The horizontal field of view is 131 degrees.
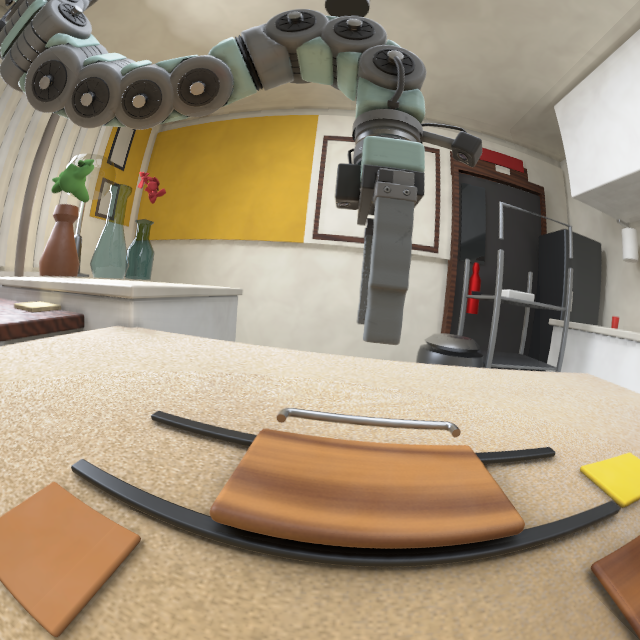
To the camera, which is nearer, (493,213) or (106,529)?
(106,529)

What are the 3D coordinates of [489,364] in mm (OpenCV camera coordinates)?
(886, 233, 1271)

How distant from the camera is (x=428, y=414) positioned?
394mm

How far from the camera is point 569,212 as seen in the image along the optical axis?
228.7 cm

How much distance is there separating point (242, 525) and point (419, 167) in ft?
0.888

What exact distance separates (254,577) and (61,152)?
312.3cm

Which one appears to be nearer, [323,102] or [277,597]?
[277,597]

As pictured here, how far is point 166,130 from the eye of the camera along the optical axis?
2.733 metres

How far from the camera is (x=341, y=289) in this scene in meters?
2.720

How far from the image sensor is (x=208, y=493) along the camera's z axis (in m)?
0.186

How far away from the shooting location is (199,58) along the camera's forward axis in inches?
7.08

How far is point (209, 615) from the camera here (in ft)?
0.260

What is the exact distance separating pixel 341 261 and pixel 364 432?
2.475 metres

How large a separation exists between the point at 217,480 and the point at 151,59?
3224mm

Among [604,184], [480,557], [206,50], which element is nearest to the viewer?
[480,557]

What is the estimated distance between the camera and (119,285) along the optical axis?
764 mm

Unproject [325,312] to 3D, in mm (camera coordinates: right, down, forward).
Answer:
(54, -74, 2755)

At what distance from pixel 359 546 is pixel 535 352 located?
9.651ft

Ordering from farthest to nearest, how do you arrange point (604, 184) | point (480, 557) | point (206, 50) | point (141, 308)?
point (206, 50), point (604, 184), point (141, 308), point (480, 557)

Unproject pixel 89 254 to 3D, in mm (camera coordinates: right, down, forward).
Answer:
(-2378, -676, 2155)

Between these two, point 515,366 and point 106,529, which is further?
point 515,366

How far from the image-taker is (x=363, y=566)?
0.127 meters

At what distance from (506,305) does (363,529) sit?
9.907 ft
